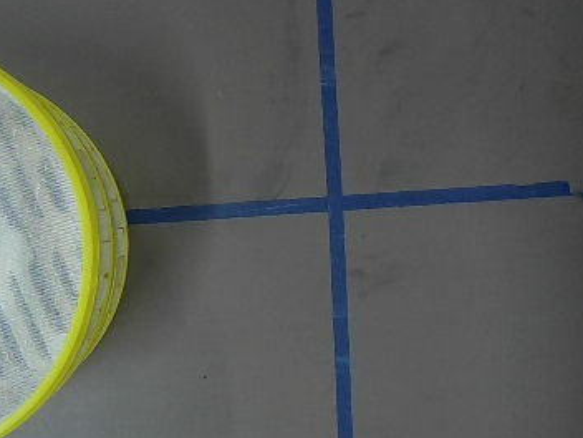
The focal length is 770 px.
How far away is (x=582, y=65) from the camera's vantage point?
523 millimetres

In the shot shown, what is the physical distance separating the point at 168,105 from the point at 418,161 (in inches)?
6.50

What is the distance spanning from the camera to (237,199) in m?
0.50

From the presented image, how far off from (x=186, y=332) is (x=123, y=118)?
145 millimetres

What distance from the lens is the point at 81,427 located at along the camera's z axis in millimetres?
492

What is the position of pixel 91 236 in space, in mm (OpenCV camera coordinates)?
(-99, 8, 377)

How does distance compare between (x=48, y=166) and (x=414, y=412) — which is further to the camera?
(x=414, y=412)

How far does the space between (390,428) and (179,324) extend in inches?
6.14

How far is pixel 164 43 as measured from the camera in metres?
0.50

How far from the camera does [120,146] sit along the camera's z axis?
49.5 centimetres

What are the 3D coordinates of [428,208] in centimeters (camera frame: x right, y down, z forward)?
(8.8, -0.6, 51.4)

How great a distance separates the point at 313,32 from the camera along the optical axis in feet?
1.66

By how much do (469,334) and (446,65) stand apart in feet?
0.57

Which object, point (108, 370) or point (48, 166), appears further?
point (108, 370)

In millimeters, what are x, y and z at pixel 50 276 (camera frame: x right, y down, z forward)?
(-132, 31, 411)

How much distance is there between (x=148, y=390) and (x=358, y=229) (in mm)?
174

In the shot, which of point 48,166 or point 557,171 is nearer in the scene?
point 48,166

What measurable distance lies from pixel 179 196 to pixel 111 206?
6.5 cm

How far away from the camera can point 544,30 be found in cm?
52.1

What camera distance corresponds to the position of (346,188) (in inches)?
20.03

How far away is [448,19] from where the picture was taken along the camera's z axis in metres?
0.52
